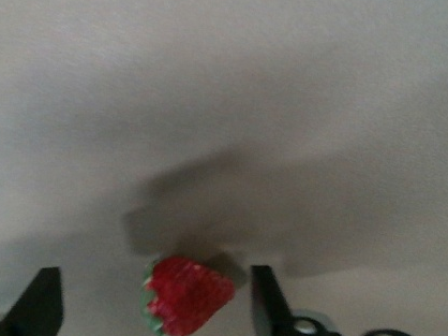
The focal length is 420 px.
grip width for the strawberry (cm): 3
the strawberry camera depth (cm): 16
